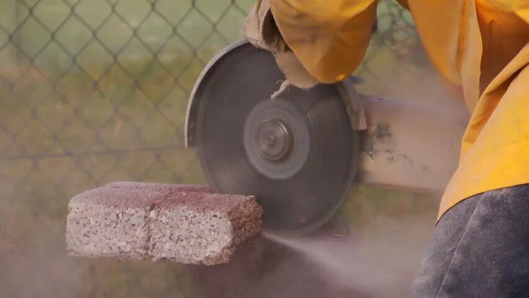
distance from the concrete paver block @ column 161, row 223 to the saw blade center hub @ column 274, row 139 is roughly twenty-one centimetres
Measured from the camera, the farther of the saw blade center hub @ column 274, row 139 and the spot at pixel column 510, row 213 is the saw blade center hub @ column 274, row 139.
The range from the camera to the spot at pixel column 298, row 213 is one hundred forty-four centimetres.
